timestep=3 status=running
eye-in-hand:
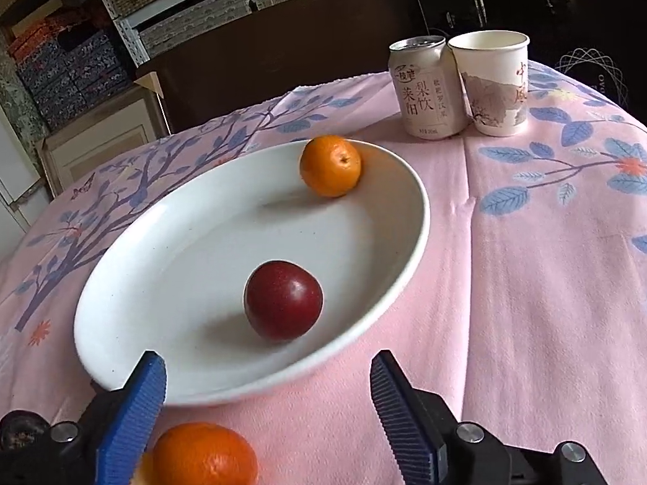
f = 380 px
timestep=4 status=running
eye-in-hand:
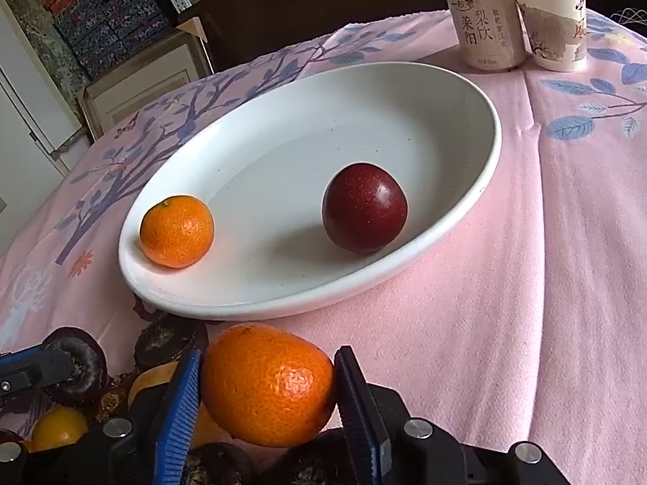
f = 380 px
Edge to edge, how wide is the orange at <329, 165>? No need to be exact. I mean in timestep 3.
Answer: That'd be about 0.05 metres.
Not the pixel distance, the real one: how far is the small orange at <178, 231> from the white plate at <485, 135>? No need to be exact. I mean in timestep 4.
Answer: roughly 0.18 metres
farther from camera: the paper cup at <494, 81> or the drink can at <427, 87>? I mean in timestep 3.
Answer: That would be the drink can.
